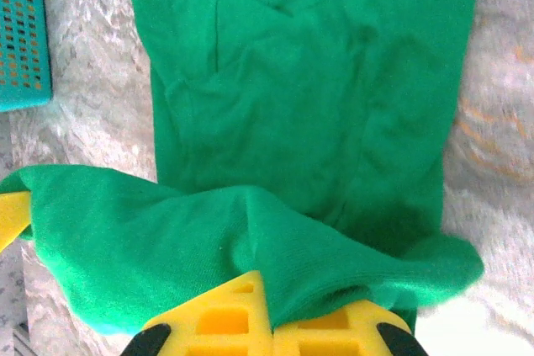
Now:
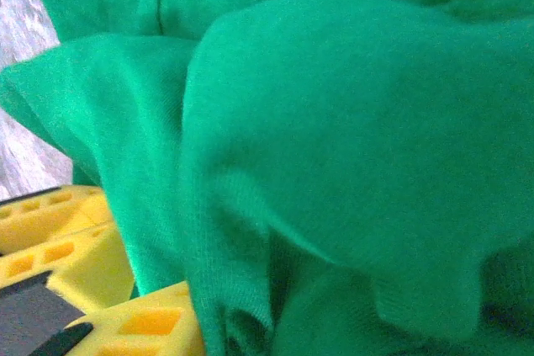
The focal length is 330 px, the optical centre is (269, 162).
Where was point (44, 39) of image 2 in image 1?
[120, 46]
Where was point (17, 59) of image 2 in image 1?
[92, 64]
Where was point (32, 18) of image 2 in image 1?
[111, 35]
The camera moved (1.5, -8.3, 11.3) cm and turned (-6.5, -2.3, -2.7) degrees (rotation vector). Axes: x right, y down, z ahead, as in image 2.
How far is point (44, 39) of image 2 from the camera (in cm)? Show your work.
In image 1: (120, 46)
Lens distortion: small
Corrected for the turn = (120, 46) rotated by (6.5, 2.3, 2.7) degrees = (135, -2)
Disparity in x = 135 - 44 = 91 px
Pixels from centre = 135 - 269 = -134 px
Depth = (focal length * move right - pixels from centre * move ahead) / disparity = (330 * 1.5 - (-134) * 11.3) / 91 = (495 - (-1514.2)) / 91 = 2009.2 / 91 = 22.1 cm
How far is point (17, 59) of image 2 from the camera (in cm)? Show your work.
In image 1: (92, 64)
Lens distortion: small
Corrected for the turn = (92, 64) rotated by (6.5, 2.3, 2.7) degrees = (107, 16)
Disparity in x = 107 - 17 = 90 px
Pixels from centre = 107 - 269 = -162 px
Depth = (focal length * move right - pixels from centre * move ahead) / disparity = (330 * 1.5 - (-162) * 11.3) / 90 = (495 - (-1830.6)) / 90 = 2325.6 / 90 = 25.8 cm
